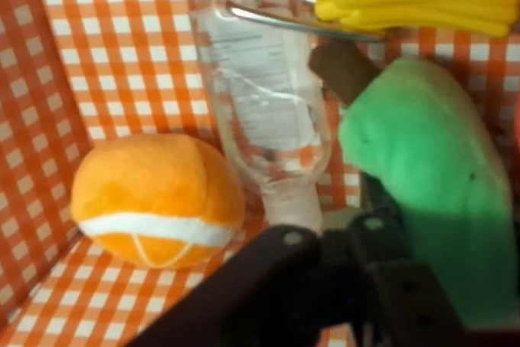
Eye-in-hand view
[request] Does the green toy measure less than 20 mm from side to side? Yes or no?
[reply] No.
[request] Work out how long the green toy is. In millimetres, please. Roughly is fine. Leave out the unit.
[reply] 81
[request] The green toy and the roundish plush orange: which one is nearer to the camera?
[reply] green toy
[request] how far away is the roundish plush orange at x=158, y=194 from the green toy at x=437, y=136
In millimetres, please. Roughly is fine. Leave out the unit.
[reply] 91
